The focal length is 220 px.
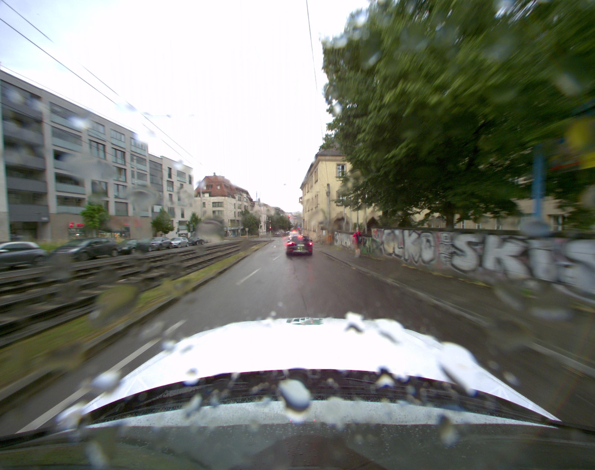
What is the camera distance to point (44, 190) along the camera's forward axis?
27315mm

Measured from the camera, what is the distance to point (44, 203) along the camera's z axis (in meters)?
27.9

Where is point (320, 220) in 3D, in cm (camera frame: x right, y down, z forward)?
(248, -174, 2913)

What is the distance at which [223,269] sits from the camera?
371 inches

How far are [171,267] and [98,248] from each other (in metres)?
10.0

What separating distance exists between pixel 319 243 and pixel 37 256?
27105mm

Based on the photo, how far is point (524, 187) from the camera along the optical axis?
266 inches

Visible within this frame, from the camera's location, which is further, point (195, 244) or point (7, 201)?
point (195, 244)

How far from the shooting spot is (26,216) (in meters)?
25.7

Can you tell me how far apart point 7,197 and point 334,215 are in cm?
3711

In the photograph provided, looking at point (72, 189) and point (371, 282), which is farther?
point (72, 189)

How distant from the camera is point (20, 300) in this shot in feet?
18.1

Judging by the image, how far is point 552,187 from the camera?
6.64 metres

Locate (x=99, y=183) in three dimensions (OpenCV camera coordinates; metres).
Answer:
(-31.00, -7.65, 34.23)

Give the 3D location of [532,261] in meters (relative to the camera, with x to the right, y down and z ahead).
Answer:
(4.88, 0.57, 4.71)

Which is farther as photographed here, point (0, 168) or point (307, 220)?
point (307, 220)

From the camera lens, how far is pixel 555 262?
4299 mm

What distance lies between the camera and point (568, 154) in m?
5.20

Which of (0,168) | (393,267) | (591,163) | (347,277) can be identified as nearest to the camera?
(591,163)

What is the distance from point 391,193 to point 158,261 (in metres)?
13.8

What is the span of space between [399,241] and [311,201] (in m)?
32.0

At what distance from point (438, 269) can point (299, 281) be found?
4729 mm

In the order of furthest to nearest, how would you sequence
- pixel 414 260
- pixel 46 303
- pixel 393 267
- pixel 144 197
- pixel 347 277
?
pixel 144 197, pixel 393 267, pixel 414 260, pixel 347 277, pixel 46 303
